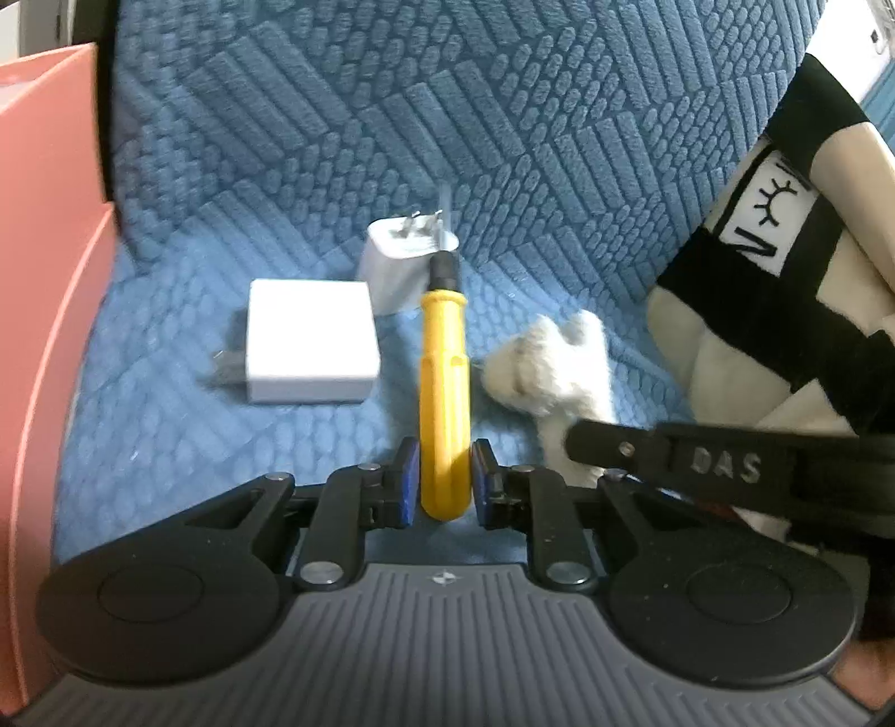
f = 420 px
Question: Would turning the camera left swing it toward or away from the white adapter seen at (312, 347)?
Answer: toward

Question: To spot the white adapter near the end of an edge-to-edge sweep of the photo, should the sweep begin at the left or right edge?
Answer: right

